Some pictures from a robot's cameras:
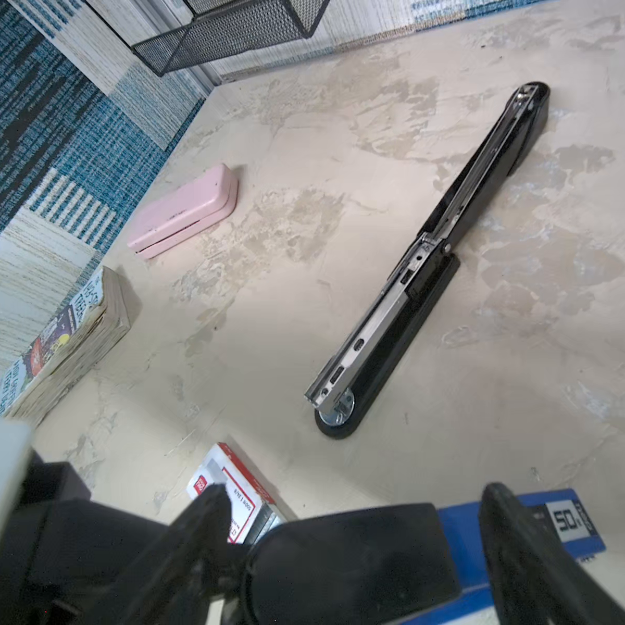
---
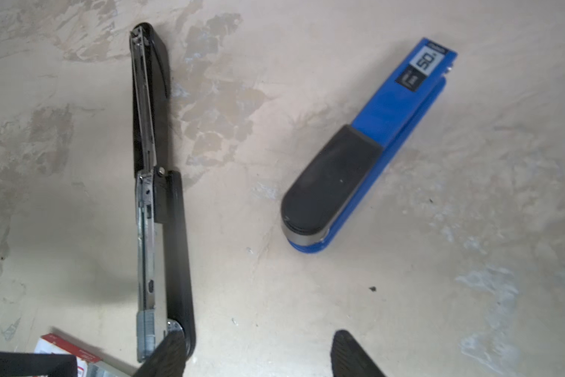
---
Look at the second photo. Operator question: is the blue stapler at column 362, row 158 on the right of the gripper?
Yes.
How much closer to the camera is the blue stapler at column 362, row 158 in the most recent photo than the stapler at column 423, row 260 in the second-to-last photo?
10.6 cm.
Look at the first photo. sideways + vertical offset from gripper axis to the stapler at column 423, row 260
Right: 5.0 cm, then up: 0.7 cm.
